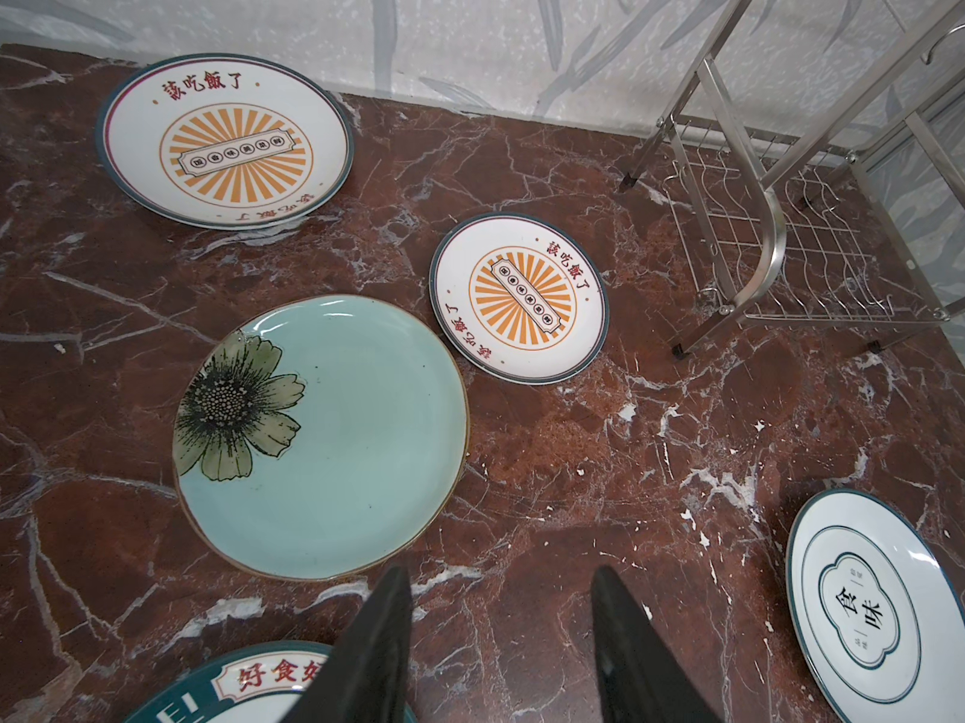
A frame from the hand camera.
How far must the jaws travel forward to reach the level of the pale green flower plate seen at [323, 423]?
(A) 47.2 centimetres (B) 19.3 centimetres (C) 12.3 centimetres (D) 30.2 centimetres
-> (B)
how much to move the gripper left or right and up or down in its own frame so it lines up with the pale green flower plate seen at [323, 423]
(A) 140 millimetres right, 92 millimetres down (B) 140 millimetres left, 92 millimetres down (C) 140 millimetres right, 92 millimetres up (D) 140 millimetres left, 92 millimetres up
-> (B)
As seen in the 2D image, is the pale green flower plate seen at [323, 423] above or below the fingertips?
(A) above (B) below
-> (A)
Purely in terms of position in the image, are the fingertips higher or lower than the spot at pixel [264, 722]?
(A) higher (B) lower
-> (A)
